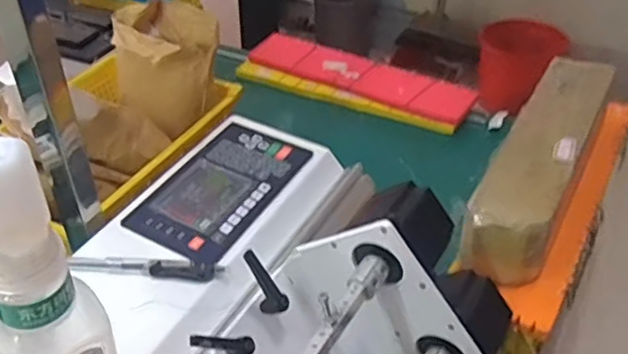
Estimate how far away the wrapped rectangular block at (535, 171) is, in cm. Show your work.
Edges: (574, 59), (490, 278)
Real size: about 20.8 cm
Apparent size = sqrt((574 - 490)^2 + (278 - 59)^2) = 235 px
Focal length: about 630 px
Distance = focal length * real size / apparent size = 630 * 20.8 / 235 = 55.8 cm
